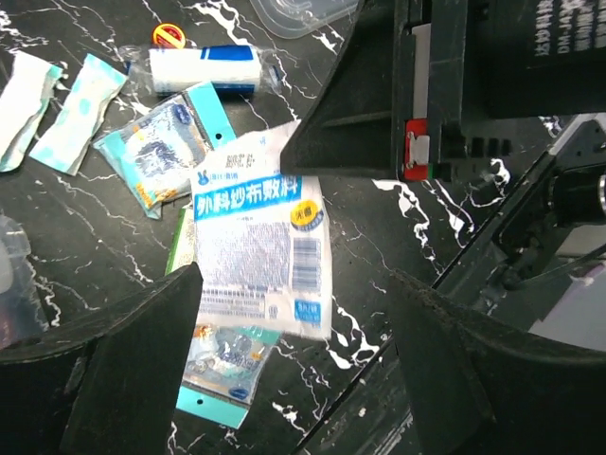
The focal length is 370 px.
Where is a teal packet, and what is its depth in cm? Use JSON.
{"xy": [154, 152], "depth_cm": 27.3}
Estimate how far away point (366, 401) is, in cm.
34.3
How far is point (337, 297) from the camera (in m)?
0.333
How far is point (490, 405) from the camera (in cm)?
6.7
